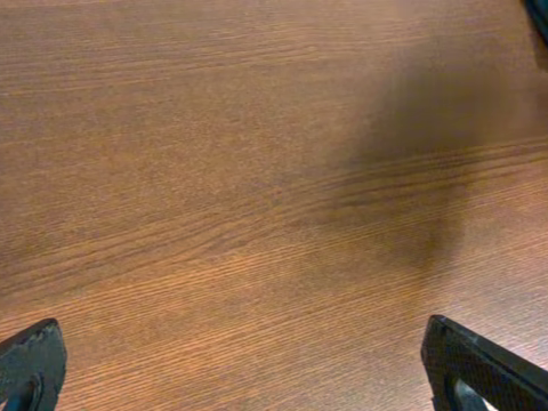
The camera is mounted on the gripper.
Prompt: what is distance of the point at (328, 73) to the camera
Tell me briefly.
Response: 38.0 cm.

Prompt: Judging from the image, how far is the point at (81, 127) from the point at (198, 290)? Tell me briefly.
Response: ~16.5 cm

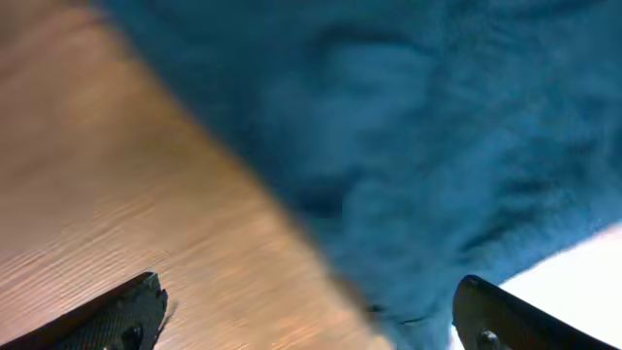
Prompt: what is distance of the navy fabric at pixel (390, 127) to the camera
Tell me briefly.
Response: 16.2 cm.

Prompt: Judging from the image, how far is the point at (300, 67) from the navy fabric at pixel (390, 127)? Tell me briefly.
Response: ~5.4 cm

